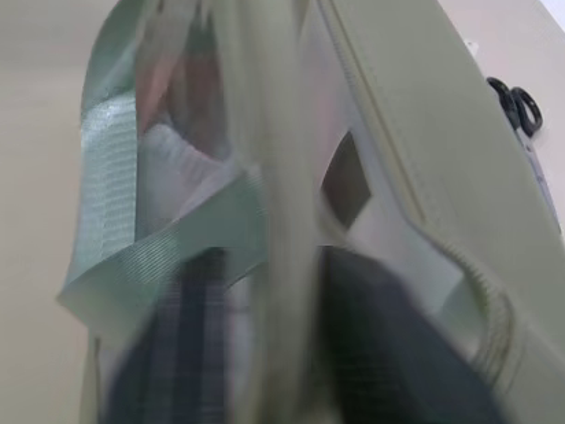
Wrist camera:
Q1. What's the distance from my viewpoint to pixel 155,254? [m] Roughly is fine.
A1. Estimated at 0.12 m.

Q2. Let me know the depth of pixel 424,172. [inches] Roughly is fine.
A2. Its depth is about 5 in.

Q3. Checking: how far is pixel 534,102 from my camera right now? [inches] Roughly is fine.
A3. Roughly 23 in from the viewpoint.

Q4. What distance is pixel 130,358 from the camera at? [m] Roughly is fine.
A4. It's 0.06 m away.

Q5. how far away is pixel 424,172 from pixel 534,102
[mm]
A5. That's roughly 522 mm.

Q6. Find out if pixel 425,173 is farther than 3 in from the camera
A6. yes

